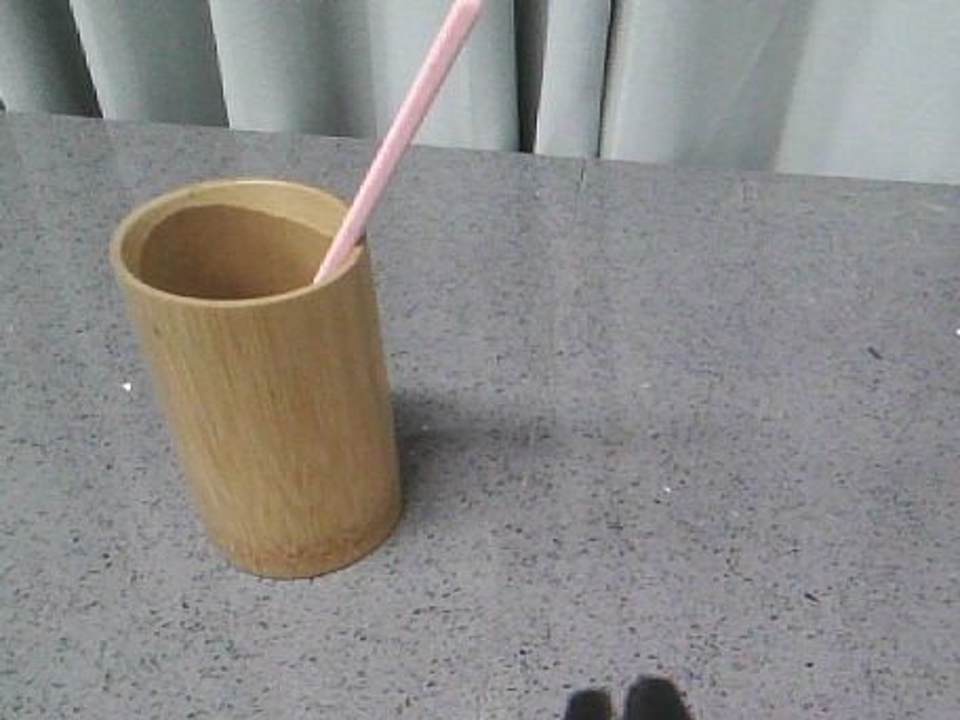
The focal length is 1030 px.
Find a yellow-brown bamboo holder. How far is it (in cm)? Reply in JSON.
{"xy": [266, 356], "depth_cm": 32.9}
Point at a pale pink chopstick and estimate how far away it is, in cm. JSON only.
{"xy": [377, 177], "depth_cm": 32.9}
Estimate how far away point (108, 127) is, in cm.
66.4
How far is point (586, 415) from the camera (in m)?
0.490
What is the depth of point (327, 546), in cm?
39.9
